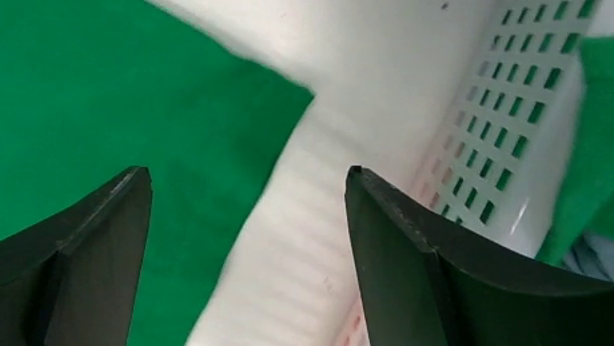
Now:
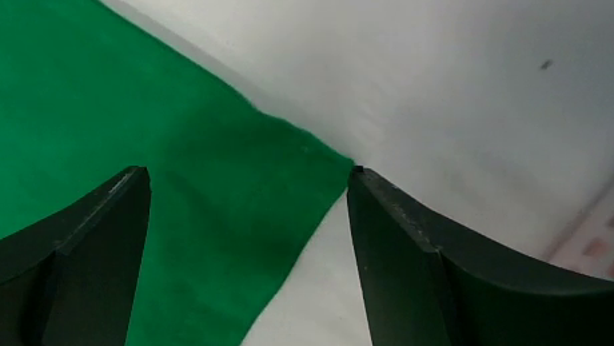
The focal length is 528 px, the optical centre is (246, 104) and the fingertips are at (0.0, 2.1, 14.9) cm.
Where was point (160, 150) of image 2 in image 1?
[161, 90]
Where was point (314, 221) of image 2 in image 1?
[283, 139]
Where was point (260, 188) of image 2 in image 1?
[239, 115]
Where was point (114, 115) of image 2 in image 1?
[123, 65]
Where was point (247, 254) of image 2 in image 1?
[233, 170]
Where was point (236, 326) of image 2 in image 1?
[229, 232]
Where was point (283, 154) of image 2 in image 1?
[254, 86]
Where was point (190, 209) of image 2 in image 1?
[186, 136]
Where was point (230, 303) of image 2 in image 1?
[222, 213]
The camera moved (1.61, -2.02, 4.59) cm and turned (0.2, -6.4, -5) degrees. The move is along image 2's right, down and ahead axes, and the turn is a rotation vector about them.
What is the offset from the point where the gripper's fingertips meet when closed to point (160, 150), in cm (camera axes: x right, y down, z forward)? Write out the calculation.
Same point in image 1: (161, 90)
Lens distortion: small
Corrected for the turn = (161, 90) rotated by (-0.2, 6.4, 5) degrees = (222, 87)
Shift in y = 87 - 150 = -63 px
Pixels from centre = 87 - 104 = -17 px
Depth = (focal length × move down - pixels from centre × move ahead) / shift = (528 × (-2.02) - (-17) × 4.59) / (-63) = (-1066.56 - (-78.03)) / (-63) = -988.53 / (-63) = 15.7 cm
Right of the camera = (x - centre x) × depth / focal length = (160 - 246) × 15.7 / 528 = -2.6 cm
Down from the camera = (y - centre y) × depth / focal length = (150 - 104) × 15.7 / 528 = 1.4 cm
Offset = (right, down, depth) - fingertips = (-2.6, 1.4, 15.7) - (0.0, 2.1, 14.9) = (-2.6, -0.7, 0.8) cm
Would closing now pinch that exact spot? maybe
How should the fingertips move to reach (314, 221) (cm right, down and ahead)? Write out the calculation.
Same point in image 1: (283, 139)
Lens distortion: small
Corrected for the turn = (283, 139) rotated by (-0.2, 6.4, 5) degrees = (340, 147)
Shift in y = 147 - 221 = -74 px
Pixels from centre = 147 - 104 = 43 px
Depth = (focal length × move down - pixels from centre × move ahead) / shift = (528 × (-2.02) - 43 × 4.59) / (-74) = (-1066.56 - 197.37) / (-74) = -1263.93 / (-74) = 17.1 cm
Right of the camera = (x - centre x) × depth / focal length = (314 - 246) × 17.1 / 528 = 2.2 cm
Down from the camera = (y - centre y) × depth / focal length = (221 - 104) × 17.1 / 528 = 3.8 cm
Offset = (right, down, depth) - fingertips = (2.2, 3.8, 17.1) - (0.0, 2.1, 14.9) = (2.2, 1.7, 2.2) cm
Would closing now pinch that exact spot? no
